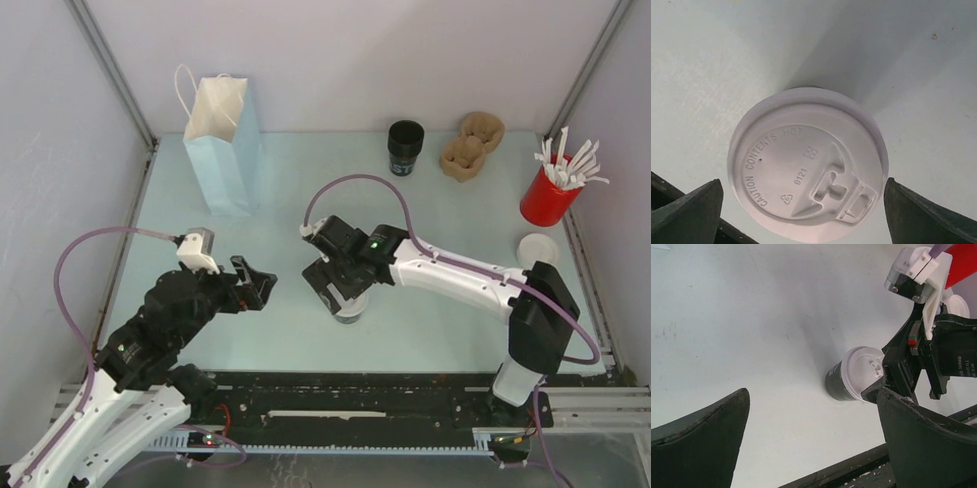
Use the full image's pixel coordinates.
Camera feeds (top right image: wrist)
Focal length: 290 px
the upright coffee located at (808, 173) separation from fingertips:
8mm.
